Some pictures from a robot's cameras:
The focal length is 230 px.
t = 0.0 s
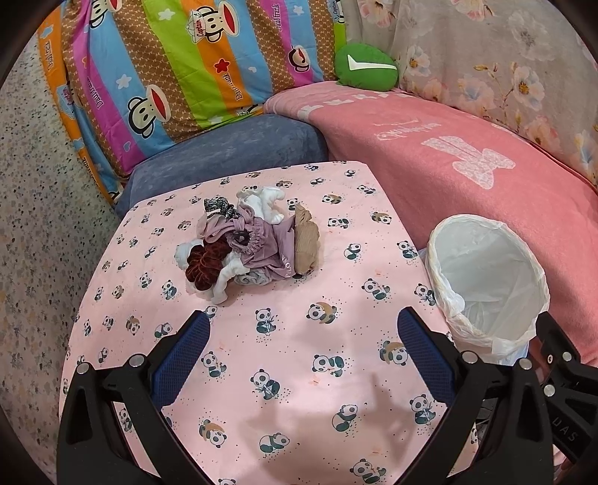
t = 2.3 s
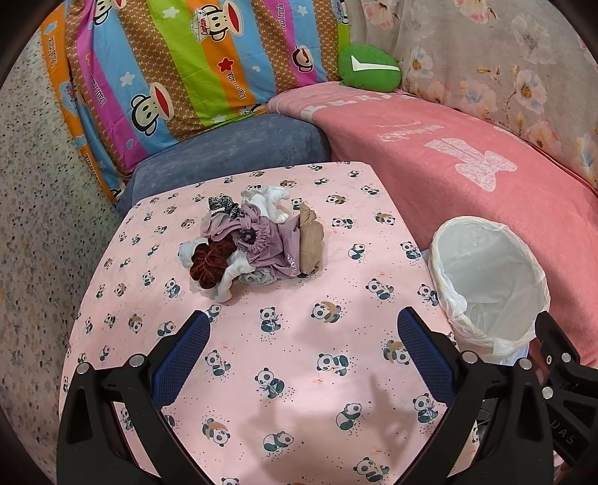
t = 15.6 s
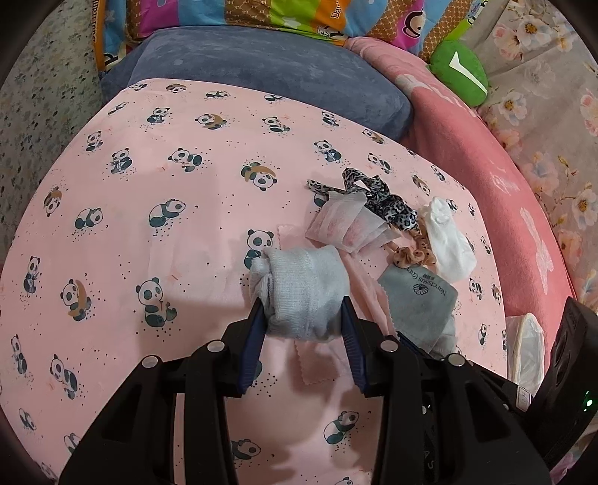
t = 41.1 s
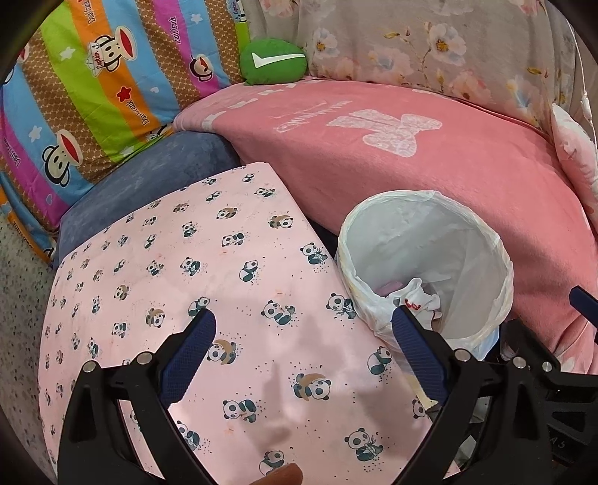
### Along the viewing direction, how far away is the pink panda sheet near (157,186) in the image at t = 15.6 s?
about 17 cm

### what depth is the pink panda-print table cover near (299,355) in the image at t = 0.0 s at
about 24 cm

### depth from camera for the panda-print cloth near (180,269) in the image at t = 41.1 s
about 30 cm

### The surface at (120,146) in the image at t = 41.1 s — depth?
about 66 cm

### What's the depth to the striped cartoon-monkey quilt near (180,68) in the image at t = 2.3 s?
about 59 cm

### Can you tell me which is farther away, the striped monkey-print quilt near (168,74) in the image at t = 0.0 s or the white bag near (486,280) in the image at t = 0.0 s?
the striped monkey-print quilt

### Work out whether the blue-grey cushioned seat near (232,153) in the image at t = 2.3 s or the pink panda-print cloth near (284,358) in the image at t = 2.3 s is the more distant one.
the blue-grey cushioned seat

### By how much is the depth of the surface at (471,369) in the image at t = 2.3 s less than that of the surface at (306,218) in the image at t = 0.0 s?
27 cm

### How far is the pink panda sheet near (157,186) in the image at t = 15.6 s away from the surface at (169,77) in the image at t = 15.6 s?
about 26 cm

